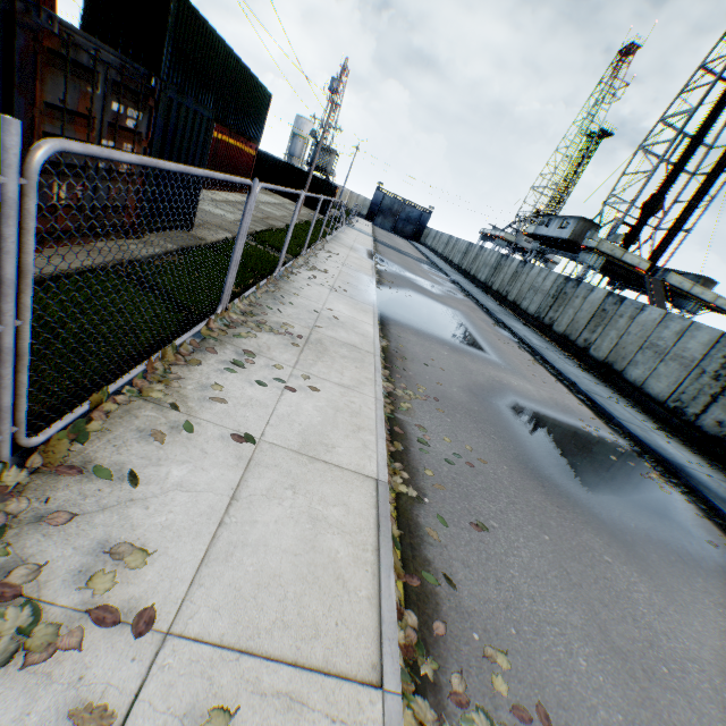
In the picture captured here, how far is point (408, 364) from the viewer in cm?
823

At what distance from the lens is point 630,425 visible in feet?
34.4

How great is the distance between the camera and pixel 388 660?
94.7 inches

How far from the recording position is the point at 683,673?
11.7 ft

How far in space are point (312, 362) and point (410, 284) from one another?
1453 centimetres

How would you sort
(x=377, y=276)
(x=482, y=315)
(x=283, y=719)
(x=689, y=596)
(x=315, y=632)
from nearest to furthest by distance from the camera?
(x=283, y=719)
(x=315, y=632)
(x=689, y=596)
(x=377, y=276)
(x=482, y=315)

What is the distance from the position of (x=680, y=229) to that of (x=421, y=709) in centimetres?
3871

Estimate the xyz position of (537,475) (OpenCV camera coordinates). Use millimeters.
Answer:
(2863, 1856, 5969)

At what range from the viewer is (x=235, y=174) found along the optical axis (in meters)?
21.6

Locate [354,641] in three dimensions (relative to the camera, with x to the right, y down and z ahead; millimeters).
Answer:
(-57, 1861, 2426)

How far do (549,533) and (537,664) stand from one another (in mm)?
1955

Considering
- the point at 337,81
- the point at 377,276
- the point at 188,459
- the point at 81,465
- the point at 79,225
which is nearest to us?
the point at 81,465

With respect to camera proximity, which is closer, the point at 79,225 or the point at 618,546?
the point at 618,546

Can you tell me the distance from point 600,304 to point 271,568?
767 inches

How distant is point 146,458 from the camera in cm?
304

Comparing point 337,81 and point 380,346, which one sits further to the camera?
point 337,81

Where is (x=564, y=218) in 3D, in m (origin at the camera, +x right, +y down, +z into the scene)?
(16.97, -12.19, 30.59)

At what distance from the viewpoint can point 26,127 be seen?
15.5 feet

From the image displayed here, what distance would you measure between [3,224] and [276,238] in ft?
43.7

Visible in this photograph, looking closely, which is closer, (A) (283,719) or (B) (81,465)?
(A) (283,719)

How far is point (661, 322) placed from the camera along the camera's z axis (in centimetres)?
1384

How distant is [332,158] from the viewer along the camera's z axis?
42.4 metres

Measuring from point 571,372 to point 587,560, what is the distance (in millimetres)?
11283
